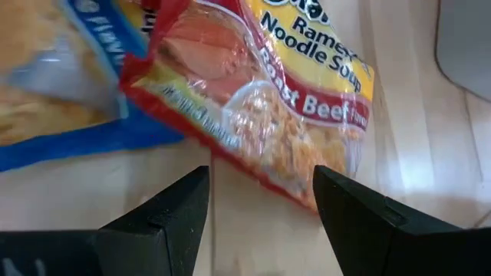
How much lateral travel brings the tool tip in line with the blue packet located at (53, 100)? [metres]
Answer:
left by 0.082 metres
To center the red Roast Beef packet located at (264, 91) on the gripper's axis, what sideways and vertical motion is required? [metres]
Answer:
left by 0.002 metres, then up by 0.036 metres
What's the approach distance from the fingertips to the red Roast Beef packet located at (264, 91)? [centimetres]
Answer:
1.4 centimetres
